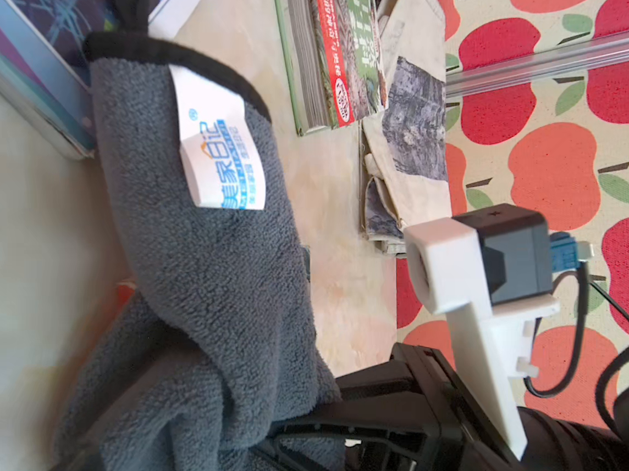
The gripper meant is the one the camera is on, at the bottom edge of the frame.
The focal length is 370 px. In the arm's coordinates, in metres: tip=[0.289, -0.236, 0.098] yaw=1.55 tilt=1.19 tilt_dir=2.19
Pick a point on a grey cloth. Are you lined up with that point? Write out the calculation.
Grey cloth: at (205, 364)
Where the gripper would land if lowered vertically: (155, 431)
Offset right in the image ≈ 0.011 m
Offset up in the image ≈ 0.018 m
Image right, in the arm's axes = (cos(yaw), sin(yaw)) = (cos(1.55), sin(1.55)) = (0.021, 1.000)
Image up, in the arm's axes = (-sin(yaw), cos(yaw)) = (-1.000, 0.021)
Move = offset right × image right + offset up × image up = 0.011 × (0.021, 1.000) + 0.018 × (-1.000, 0.021) = (-0.018, 0.011) m
New position = tip + move = (0.289, -0.236) + (-0.018, 0.011) = (0.271, -0.225) m
Distance to move = √((-0.018)² + 0.011²) = 0.021 m
Lined up (within 0.02 m)? 0.021 ≥ 0.02, so no
